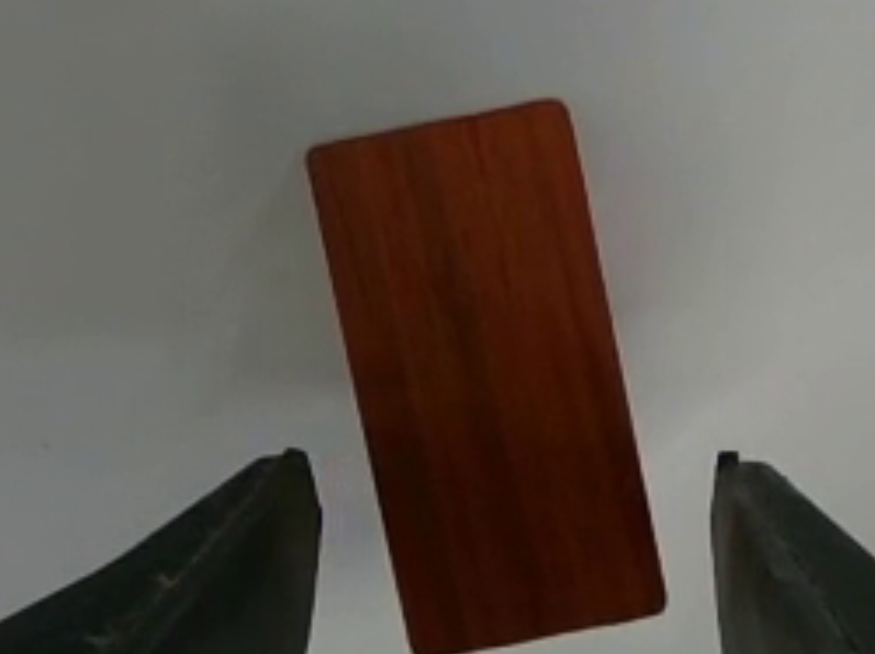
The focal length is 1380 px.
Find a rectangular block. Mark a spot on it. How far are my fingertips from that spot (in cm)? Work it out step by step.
Where the fingertips would meet: at (507, 483), depth ≈ 14.9 cm
Rectangular block: at (460, 232), depth ≈ 15.0 cm
Forward = object depth - fingertip depth = 15.0 - 14.9 = 0.1 cm
Right of the fingertips ≈ -0.5 cm
Down from the fingertips ≈ -2.7 cm
Total distance = sqrt(forward^2 + right^2 + down^2) = sqrt(0.1^2 + (-0.5)^2 + (-2.7)^2) = 2.7 cm
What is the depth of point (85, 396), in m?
0.174
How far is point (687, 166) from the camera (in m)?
0.162
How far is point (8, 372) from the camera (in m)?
0.169
